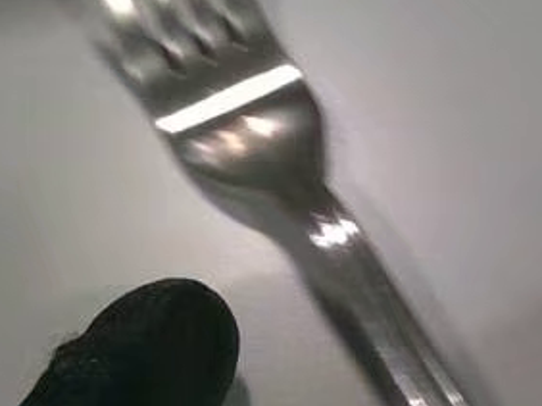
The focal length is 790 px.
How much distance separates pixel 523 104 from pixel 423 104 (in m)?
0.017

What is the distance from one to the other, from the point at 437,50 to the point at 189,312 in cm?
6.9

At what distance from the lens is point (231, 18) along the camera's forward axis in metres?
0.140

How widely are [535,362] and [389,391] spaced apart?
0.022 metres

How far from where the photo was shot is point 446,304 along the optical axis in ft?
0.380

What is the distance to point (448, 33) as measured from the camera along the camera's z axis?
13.9 cm

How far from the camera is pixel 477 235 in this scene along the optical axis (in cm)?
12.1

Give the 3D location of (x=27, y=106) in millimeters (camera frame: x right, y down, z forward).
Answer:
(-39, -15, 136)

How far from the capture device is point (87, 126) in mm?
134

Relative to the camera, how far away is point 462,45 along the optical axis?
0.138 meters

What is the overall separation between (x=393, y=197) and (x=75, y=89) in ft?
0.181

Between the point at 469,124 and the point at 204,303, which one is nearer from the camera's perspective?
the point at 204,303

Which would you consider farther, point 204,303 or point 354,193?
point 354,193

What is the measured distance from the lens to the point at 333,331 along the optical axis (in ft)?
0.387

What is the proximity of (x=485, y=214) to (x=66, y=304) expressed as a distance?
6.5 centimetres

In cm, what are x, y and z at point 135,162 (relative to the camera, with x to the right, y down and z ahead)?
(-2.1, -0.6, 13.0)

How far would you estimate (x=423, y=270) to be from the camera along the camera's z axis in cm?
11.8

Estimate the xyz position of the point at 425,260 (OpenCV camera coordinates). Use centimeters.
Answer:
(2.4, 0.9, 11.9)

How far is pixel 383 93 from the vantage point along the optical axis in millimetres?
133

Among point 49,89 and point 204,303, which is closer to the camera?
point 204,303

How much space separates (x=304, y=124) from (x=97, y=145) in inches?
1.31
